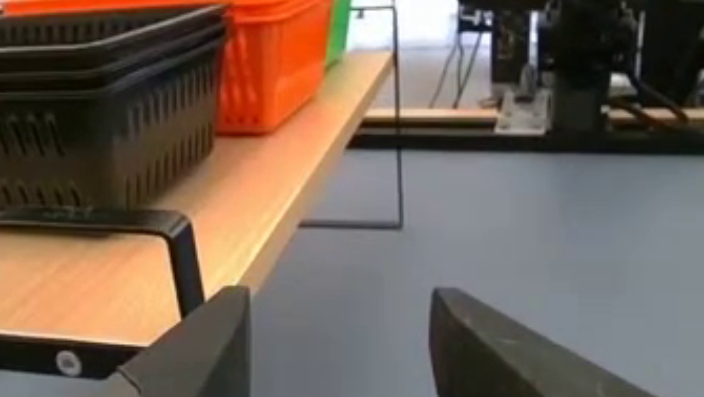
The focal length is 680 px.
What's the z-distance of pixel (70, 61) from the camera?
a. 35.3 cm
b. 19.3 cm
b
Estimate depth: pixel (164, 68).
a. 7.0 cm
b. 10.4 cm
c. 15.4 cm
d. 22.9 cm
d
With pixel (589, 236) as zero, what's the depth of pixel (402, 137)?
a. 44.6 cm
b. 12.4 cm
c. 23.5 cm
c
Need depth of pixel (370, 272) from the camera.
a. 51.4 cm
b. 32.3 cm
a
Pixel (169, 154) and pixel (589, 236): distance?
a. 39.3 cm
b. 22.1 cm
a
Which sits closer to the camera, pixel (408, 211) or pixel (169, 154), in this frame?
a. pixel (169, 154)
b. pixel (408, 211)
a
